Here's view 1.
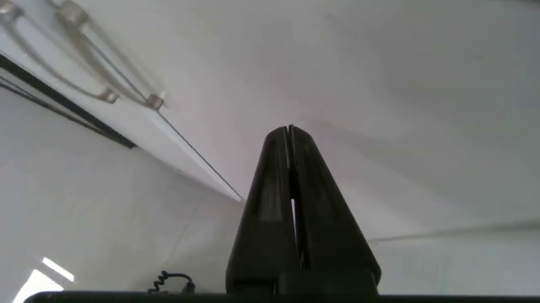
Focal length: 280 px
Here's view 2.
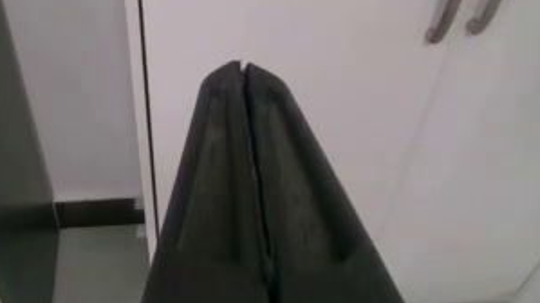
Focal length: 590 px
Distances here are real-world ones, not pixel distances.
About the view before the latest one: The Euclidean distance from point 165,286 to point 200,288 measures 111mm.
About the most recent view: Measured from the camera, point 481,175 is 701mm away.
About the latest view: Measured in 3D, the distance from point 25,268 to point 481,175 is 619mm.
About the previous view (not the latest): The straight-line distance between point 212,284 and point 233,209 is 229mm.
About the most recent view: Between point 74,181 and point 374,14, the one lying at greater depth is point 74,181.
